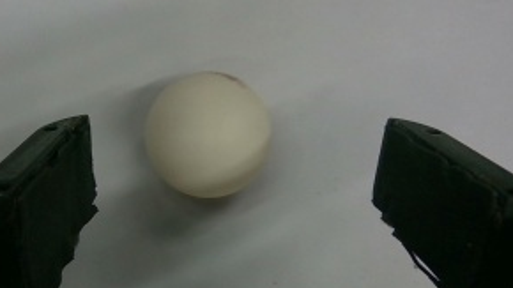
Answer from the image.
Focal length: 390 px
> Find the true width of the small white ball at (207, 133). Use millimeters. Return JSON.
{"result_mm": 37}
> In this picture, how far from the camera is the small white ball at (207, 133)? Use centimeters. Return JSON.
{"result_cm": 10.6}
